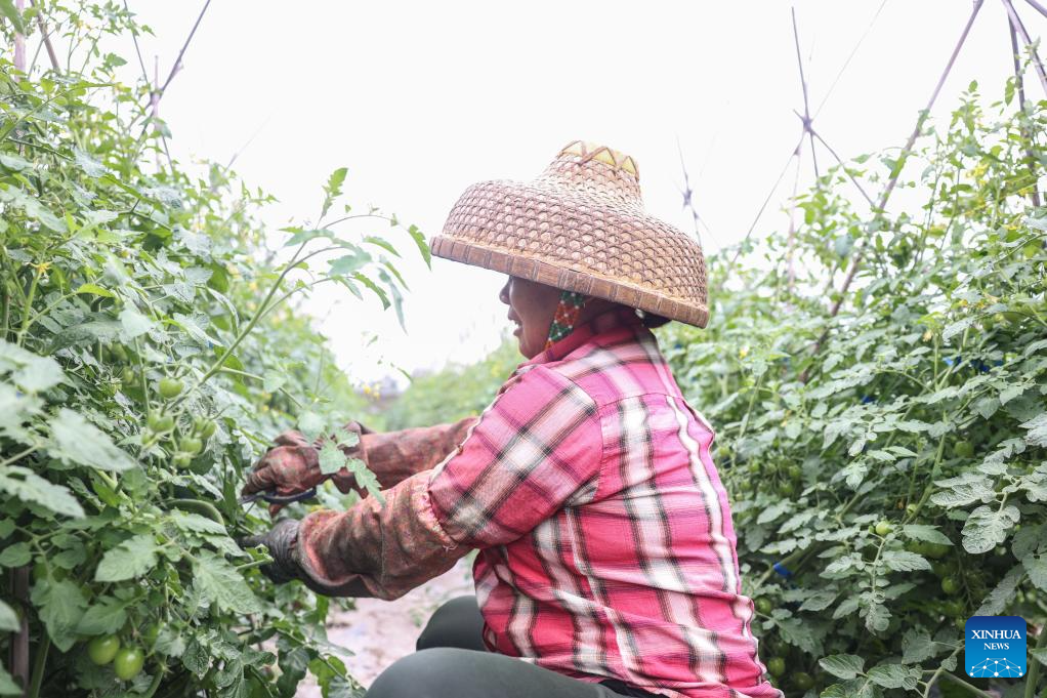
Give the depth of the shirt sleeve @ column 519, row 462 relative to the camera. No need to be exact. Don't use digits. One hundred fifty-nine centimetres.
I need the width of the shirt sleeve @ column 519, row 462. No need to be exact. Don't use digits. Seventeen centimetres.
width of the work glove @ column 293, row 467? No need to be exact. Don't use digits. Nine centimetres.
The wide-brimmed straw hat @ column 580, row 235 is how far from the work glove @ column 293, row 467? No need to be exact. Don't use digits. Fifty-seven centimetres.
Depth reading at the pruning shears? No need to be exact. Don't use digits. One hundred eighty-three centimetres.
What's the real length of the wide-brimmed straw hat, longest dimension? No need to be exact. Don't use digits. Thirty-eight centimetres.
